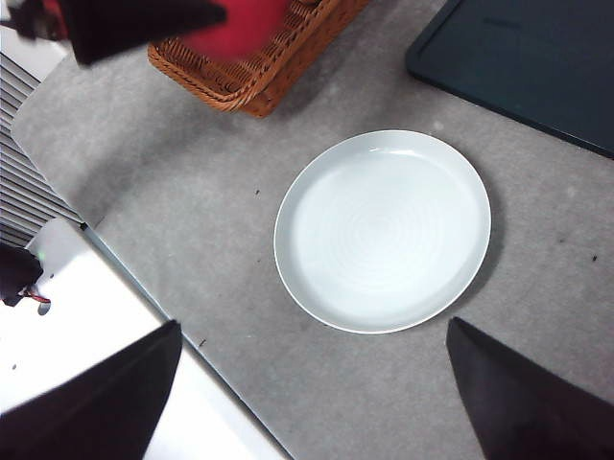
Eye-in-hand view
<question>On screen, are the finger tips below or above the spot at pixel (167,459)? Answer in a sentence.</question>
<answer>The finger tips appear above the spot at pixel (167,459) in the picture.</answer>
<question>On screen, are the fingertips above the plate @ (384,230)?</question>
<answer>No.</answer>
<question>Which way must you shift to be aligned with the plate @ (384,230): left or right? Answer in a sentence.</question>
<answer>Measured against the claw, the plate @ (384,230) lies right.</answer>
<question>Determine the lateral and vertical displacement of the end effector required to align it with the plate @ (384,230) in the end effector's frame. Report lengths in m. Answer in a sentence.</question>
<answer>To center the plate @ (384,230) on the tool axis, the gripper moves 0.060 meters right and 0.065 meters down.</answer>
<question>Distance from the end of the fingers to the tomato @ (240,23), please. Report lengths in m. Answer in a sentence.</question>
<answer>The tomato @ (240,23) sits 0.215 meters from the gripper's fingertips.</answer>
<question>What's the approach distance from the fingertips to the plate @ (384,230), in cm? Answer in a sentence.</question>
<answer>In the pointing direction, the distance still to close between the jaws and the plate @ (384,230) is 24.6 centimeters.</answer>
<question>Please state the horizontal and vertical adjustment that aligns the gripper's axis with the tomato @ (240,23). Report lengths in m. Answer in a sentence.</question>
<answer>The alignment correction needed for the tomato @ (240,23) in the gripper's frame is 0.046 meters left and 0.093 meters up.</answer>
